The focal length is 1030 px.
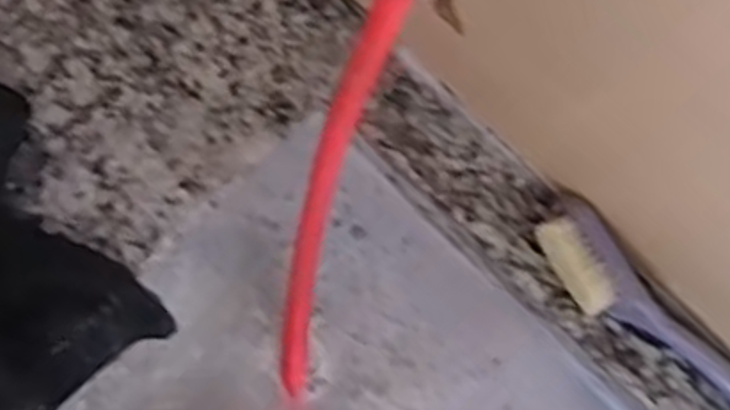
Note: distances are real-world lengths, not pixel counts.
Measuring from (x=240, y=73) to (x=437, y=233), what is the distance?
0.731 ft

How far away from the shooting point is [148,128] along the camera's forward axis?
0.67m

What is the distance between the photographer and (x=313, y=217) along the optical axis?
0.70 metres

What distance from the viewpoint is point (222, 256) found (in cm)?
77.5

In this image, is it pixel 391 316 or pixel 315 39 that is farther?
pixel 391 316

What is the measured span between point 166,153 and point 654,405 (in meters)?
0.35

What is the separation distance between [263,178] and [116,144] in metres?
0.15

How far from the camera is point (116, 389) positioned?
73.7cm

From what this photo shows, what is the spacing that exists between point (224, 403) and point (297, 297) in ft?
0.32

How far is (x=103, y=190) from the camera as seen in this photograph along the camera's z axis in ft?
2.13

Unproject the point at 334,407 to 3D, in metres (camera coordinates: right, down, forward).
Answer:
(-0.024, 0.150, 0.773)

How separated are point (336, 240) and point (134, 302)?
0.674ft

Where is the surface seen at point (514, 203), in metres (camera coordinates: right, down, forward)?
(0.096, -0.001, 0.706)

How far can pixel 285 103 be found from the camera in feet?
2.27

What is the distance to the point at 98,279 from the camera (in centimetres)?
63.4

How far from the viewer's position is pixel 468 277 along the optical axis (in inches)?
32.10

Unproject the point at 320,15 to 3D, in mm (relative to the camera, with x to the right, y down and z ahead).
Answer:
(-31, -130, 708)

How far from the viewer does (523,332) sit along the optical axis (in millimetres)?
802

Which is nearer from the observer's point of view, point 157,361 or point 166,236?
point 166,236

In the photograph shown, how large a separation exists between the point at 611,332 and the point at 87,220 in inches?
13.60
